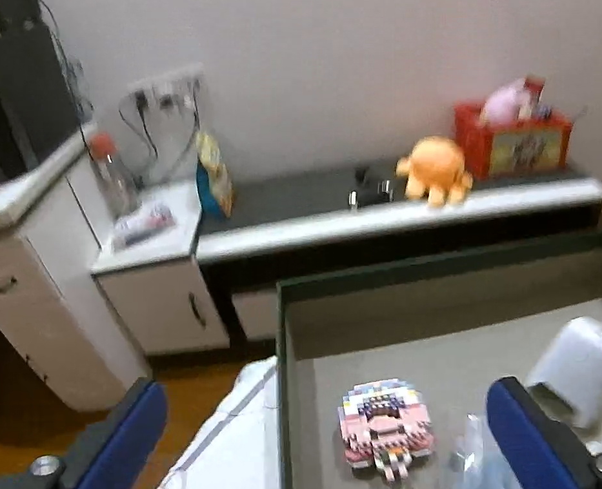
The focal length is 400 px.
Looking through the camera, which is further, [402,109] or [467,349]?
[402,109]

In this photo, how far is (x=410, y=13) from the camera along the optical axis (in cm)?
95.3

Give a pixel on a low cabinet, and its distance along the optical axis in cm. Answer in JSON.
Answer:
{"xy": [397, 224], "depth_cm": 91.7}

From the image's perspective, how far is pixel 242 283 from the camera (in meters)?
1.02

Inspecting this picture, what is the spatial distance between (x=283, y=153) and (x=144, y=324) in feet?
2.13

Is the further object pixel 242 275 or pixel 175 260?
pixel 242 275

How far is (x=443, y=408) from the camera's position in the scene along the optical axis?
0.23 m

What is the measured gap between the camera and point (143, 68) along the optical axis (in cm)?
100.5

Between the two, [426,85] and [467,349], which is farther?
[426,85]

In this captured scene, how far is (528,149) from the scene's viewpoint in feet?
3.22

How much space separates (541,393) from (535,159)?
1.01 m

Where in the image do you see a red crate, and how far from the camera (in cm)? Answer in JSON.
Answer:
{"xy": [514, 140], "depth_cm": 96.7}

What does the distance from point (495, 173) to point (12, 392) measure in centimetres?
184.2

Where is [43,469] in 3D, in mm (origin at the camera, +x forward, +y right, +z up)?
(61, -55, -46)

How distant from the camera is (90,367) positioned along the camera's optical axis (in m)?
0.94

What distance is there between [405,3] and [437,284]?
0.99 m

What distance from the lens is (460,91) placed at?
1.09 meters

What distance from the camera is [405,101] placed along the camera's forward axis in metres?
1.11

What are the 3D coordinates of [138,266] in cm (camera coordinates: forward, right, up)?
(92.7, -40.3, -4.9)
